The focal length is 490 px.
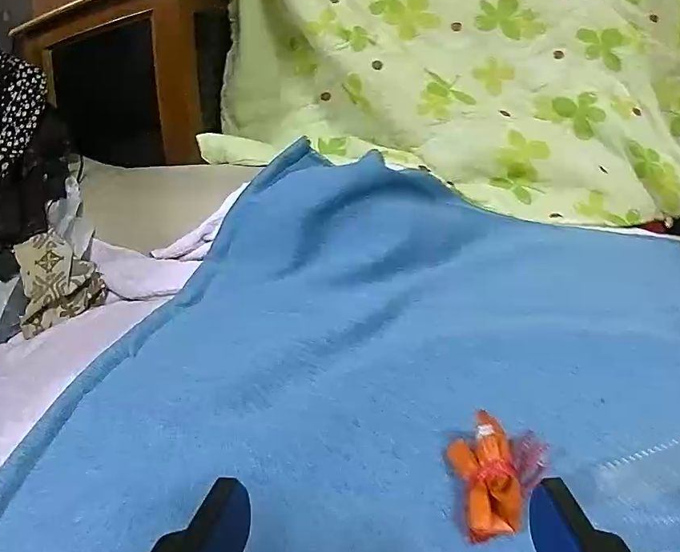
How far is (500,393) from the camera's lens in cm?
32.5

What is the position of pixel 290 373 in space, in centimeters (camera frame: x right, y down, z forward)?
(-3.8, 7.3, 36.5)

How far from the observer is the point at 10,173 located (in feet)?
1.922

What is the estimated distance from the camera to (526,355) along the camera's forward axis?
364mm

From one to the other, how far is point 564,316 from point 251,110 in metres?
0.789

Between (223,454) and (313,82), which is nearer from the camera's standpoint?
(223,454)

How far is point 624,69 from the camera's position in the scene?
0.774 meters

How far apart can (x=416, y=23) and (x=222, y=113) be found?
44.1cm

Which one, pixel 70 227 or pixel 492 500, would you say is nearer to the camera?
pixel 492 500

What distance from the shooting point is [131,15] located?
0.791 metres

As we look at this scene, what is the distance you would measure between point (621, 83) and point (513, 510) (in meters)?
0.871

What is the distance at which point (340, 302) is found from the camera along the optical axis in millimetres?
463

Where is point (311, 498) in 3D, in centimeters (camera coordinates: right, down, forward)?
(-1.8, 12.5, 25.7)

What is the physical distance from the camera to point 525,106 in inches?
32.41

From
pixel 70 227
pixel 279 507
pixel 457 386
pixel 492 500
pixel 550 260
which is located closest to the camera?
pixel 492 500

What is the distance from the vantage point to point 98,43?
0.832m

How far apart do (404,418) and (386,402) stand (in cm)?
2.0

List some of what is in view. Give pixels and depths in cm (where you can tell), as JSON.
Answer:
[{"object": "blue blanket", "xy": [388, 338], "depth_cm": 39.8}, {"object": "wooden cabinet", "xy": [123, 58], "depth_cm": 84.3}, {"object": "green clover-print quilt", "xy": [548, 10], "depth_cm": 79.6}, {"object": "small orange wrapper", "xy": [488, 487], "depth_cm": 23.3}, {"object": "clear plastic scrap", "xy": [660, 459]}]
